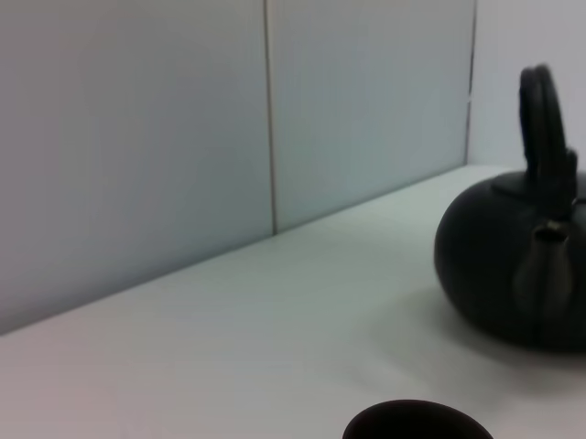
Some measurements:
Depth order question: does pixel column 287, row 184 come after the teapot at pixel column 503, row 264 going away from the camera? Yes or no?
yes
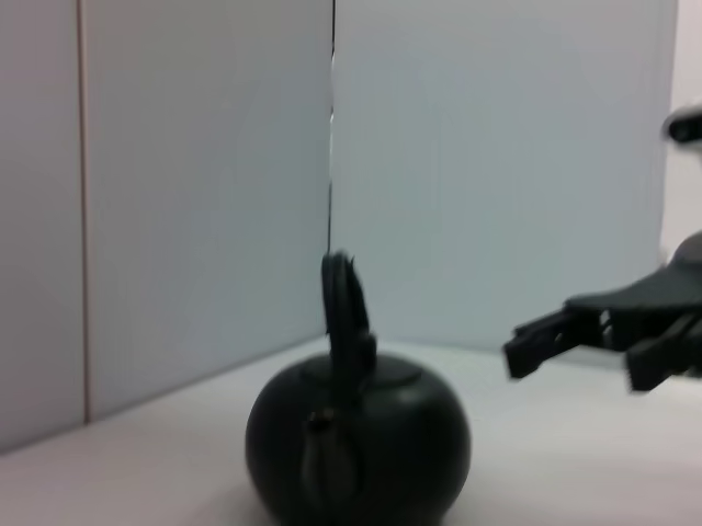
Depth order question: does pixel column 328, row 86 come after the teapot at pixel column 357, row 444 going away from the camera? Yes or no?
yes
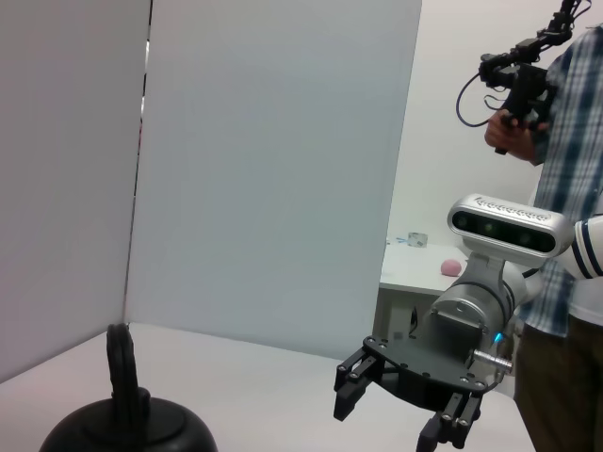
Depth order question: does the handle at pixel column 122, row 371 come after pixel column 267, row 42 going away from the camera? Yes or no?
no
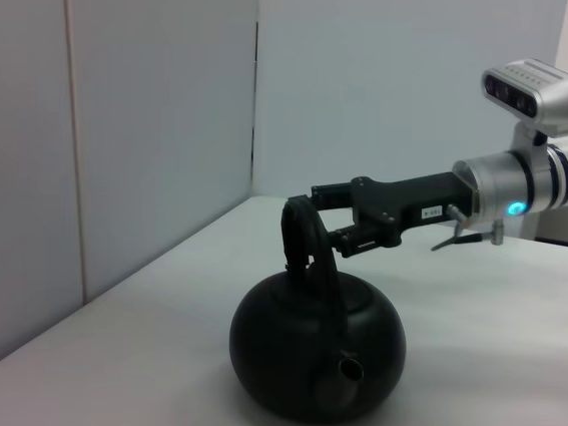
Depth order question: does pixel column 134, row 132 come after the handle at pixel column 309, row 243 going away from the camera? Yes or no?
yes
